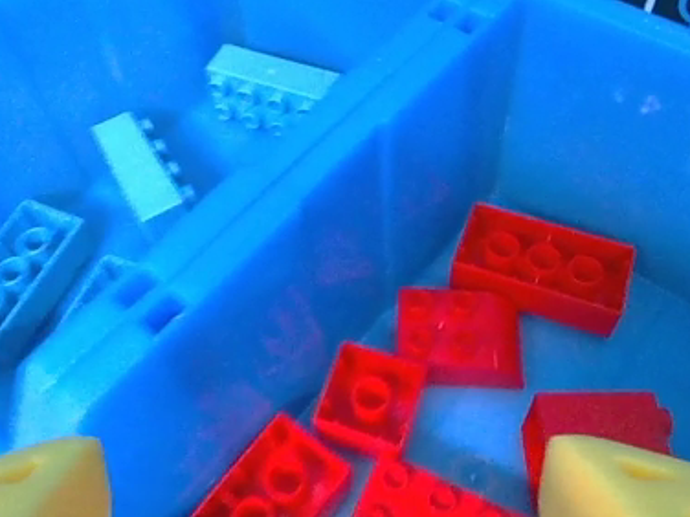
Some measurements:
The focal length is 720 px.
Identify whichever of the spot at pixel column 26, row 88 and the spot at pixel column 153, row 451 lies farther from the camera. spot at pixel column 26, row 88
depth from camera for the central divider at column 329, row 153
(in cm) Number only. 20.2
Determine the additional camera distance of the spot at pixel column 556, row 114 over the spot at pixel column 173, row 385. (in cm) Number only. 7.0
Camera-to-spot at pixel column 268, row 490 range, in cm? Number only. 23.8
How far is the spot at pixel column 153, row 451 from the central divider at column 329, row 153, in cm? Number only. 9.4
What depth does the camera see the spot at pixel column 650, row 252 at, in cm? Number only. 27.3
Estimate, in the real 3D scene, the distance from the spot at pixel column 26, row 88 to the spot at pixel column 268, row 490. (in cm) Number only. 17.9
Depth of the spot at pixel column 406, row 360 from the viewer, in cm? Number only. 26.1
